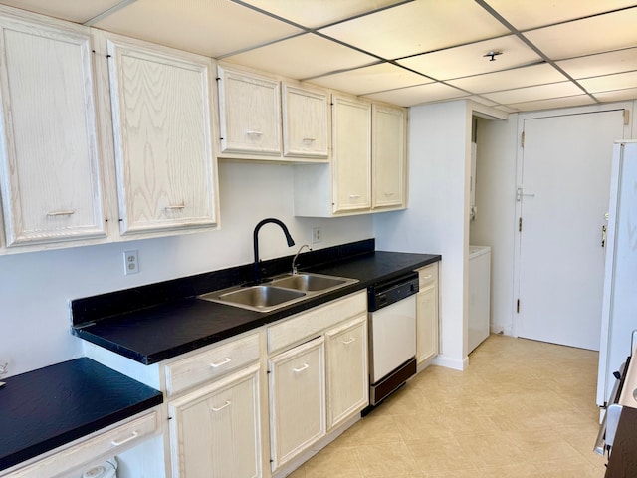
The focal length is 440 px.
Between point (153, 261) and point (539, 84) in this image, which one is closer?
point (153, 261)

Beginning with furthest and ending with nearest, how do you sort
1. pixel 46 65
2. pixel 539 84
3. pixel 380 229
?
pixel 380 229
pixel 539 84
pixel 46 65

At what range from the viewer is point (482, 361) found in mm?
3709

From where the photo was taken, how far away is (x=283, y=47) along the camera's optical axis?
6.54 ft

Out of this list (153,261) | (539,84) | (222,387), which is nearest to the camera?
(222,387)

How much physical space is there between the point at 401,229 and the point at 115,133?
250 centimetres

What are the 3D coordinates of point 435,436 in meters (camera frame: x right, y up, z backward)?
(0.70, -1.18, -2.65)

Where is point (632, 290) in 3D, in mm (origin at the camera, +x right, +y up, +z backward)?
(1852, -302, -2623)

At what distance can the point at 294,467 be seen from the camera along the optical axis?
2.37 m

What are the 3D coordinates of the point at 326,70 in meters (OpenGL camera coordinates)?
(0.05, 0.91, -2.39)

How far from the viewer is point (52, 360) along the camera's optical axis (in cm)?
186

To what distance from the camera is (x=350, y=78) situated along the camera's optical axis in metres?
2.56

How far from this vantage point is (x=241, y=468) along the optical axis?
1.95 m

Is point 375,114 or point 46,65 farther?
point 375,114

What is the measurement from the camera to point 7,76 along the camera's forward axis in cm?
146

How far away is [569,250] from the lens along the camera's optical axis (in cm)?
395

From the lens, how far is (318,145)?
274cm

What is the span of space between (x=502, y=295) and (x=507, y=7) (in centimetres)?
329

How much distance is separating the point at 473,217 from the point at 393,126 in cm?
146

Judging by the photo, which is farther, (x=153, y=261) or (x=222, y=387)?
(x=153, y=261)

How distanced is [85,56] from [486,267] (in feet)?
11.4

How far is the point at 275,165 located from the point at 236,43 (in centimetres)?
105

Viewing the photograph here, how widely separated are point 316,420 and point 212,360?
2.79 feet
